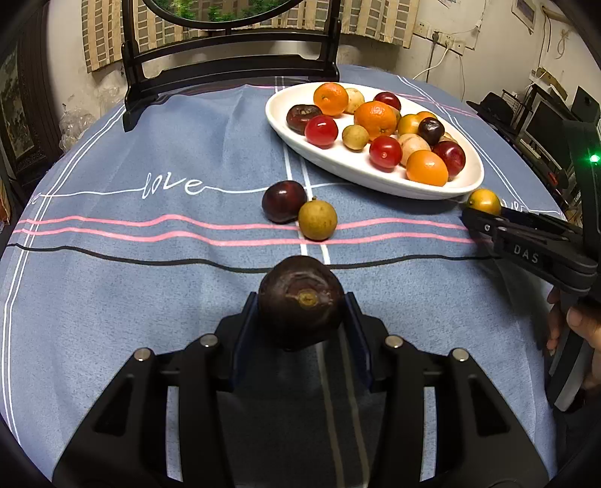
Q1. Please identify which of the spot at pixel 349,381 and the spot at pixel 244,202 is nearest the camera.
a) the spot at pixel 349,381
b) the spot at pixel 244,202
A1. a)

Q2. Length of the straight line joining the spot at pixel 423,308 and the spot at pixel 255,283?
a) 0.108 meters
b) 0.348 meters
c) 0.194 meters
A2. a)

Q3. Pick the nearer of the spot at pixel 287,418 and the spot at pixel 145,305.
a) the spot at pixel 287,418
b) the spot at pixel 145,305
A3. a)

Q4. Along the viewing direction, how far away is the spot at pixel 423,308?
a) 0.130 meters
b) 0.239 meters
A4. a)

Q5. Need depth of the spot at pixel 130,227 from the camera.
a) 0.099 meters
b) 0.046 meters
c) 0.067 meters
d) 0.146 meters
A5. d)

Q6. Can you tell how far the spot at pixel 255,283 is from the camera?
a) 0.248 meters
b) 0.134 meters
c) 0.459 meters
d) 0.073 meters
A6. b)

